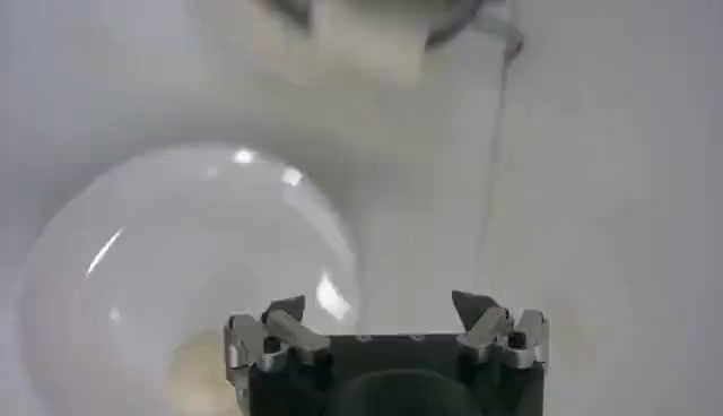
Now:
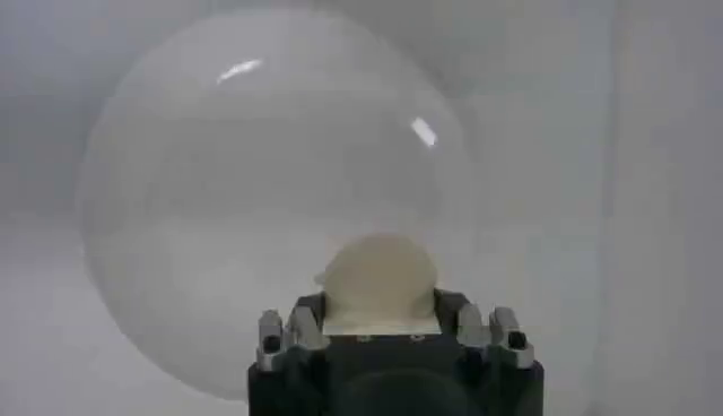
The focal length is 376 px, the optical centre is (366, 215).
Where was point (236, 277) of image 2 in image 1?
[165, 337]
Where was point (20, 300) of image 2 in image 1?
out of view
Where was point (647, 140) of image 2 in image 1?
[528, 244]
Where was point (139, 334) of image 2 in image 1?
[67, 382]
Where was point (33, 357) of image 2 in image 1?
out of view
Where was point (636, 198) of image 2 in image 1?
[517, 290]
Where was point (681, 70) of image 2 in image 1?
[557, 192]
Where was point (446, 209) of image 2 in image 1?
[355, 291]
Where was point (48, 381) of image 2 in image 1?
out of view
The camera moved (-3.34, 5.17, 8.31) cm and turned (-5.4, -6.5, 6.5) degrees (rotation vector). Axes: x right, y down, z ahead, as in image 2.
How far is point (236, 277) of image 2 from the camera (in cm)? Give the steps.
In image 1: (165, 337)
Lens distortion: small
Without the rotation = (165, 337) rotated by (5.4, 6.5, -6.5) degrees = (233, 312)
Disparity in y = 312 - 277 = 35 px
Pixels from centre = 312 - 215 = 97 px
Depth = (focal length * move down - pixels from centre * move ahead) / disparity = (376 * 5.17 - 97 * 8.31) / 35 = (1943.92 - 806.07) / 35 = 1137.85 / 35 = 32.5 cm
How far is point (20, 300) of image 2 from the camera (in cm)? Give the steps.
In image 1: out of view, so can't triangulate
Estimated depth ~ 27.2 cm
